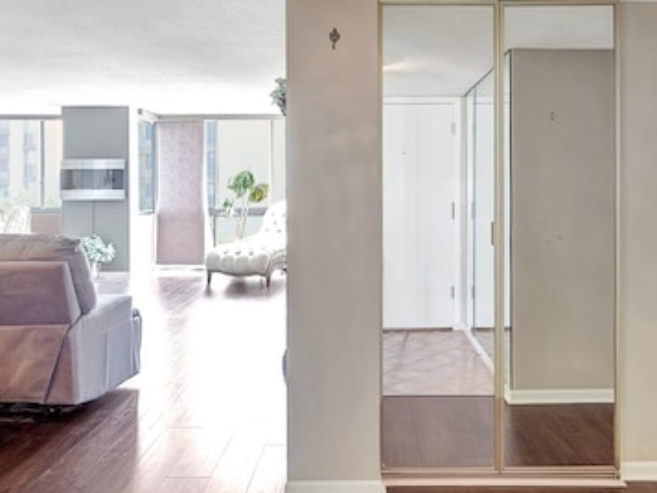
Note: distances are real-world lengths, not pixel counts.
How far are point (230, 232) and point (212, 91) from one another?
3.03 meters

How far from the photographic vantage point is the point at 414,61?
2979 mm

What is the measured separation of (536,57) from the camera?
3235 millimetres

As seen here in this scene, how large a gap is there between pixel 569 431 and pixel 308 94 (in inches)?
90.6

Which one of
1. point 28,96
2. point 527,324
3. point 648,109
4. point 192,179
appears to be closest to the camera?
point 648,109

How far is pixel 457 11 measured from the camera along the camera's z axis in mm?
2900

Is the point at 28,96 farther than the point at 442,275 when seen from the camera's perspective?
Yes

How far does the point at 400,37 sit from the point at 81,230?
7.70 meters

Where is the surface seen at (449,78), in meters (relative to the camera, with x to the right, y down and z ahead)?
(0.63, -0.87, 3.04)

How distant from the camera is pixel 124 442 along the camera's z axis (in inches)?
142

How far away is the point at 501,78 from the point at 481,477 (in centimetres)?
199

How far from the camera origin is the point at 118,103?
892 centimetres

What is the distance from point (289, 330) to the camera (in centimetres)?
285

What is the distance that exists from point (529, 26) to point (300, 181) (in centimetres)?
145

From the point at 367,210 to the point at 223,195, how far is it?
7.60 m

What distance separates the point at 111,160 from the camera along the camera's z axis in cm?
908

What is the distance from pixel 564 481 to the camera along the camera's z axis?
2975 mm

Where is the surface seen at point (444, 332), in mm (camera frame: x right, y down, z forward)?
(618, 445, 3229)

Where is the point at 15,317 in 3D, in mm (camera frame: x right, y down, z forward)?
(-1867, 411, 3856)

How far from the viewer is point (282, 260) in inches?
330

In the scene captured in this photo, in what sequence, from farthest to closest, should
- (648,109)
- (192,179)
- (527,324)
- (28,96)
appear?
1. (192,179)
2. (28,96)
3. (527,324)
4. (648,109)

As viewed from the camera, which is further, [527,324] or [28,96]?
[28,96]
